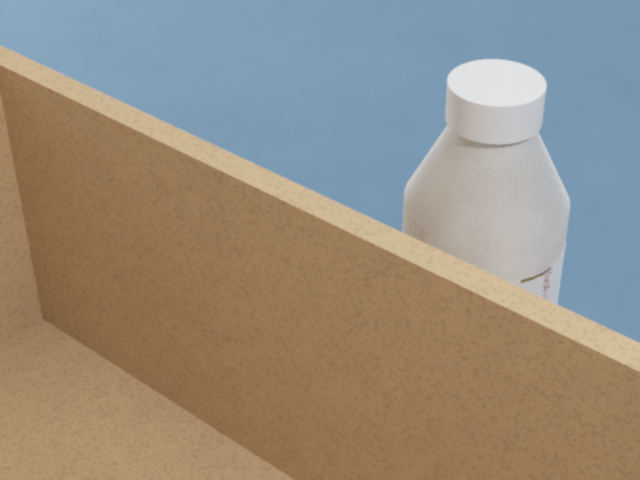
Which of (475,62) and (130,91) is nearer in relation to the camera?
(475,62)

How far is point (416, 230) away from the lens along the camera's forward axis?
383mm

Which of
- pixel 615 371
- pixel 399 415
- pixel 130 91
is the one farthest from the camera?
pixel 130 91

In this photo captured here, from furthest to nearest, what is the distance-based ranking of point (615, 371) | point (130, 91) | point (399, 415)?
point (130, 91)
point (399, 415)
point (615, 371)

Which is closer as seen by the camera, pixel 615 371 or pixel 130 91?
pixel 615 371

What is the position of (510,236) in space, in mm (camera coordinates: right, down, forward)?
(59, -1, 370)

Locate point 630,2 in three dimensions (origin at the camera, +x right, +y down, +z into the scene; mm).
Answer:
(191, -146, 739)

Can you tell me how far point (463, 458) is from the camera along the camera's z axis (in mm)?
351

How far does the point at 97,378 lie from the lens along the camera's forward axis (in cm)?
46.2

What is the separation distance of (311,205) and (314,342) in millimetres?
49

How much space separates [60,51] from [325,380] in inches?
14.93

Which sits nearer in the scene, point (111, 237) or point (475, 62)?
point (475, 62)

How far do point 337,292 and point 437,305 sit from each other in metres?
0.038

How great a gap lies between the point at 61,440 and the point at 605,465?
0.684ft

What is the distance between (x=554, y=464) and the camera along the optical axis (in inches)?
12.84

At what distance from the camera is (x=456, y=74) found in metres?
0.371

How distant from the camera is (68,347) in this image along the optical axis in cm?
47.7

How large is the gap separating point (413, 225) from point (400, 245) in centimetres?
5.2

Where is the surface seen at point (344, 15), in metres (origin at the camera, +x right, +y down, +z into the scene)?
(0.015, -0.136, 0.727)

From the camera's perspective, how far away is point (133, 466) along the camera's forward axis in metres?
0.425

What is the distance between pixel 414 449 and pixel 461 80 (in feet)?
0.372

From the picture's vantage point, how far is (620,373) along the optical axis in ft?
0.968

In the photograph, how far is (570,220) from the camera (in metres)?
0.551
